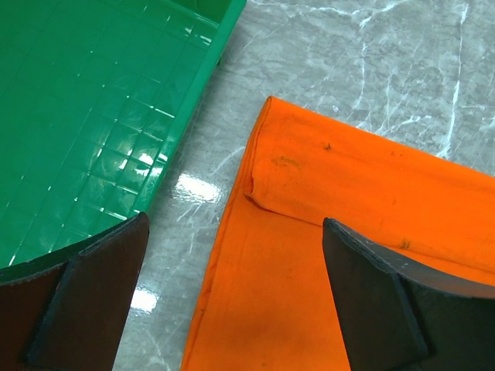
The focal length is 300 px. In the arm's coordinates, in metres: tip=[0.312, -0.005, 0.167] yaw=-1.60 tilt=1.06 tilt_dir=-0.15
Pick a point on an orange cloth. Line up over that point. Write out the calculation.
Orange cloth: at (265, 316)
Going straight down, the gripper lands at: (210, 230)
Error right in the image ≈ 0.055 m
Error up in the image ≈ -0.082 m
Image right, in the arm's axes = (cos(yaw), sin(yaw)) = (cos(-1.60), sin(-1.60)) = (-0.029, -1.000)
Image up, in the arm's axes = (-sin(yaw), cos(yaw)) = (1.000, -0.029)
Move = error right × image right + error up × image up = 0.055 × (-0.029, -1.000) + (-0.082) × (1.000, -0.029) = (-0.084, -0.053) m
Target = tip + move = (0.312, -0.005) + (-0.084, -0.053) = (0.228, -0.058) m
Length of the move = √((-0.084)² + (-0.053)²) = 0.099 m
Lined up to begin with (within 0.02 m)? 0.099 ≥ 0.02, so no
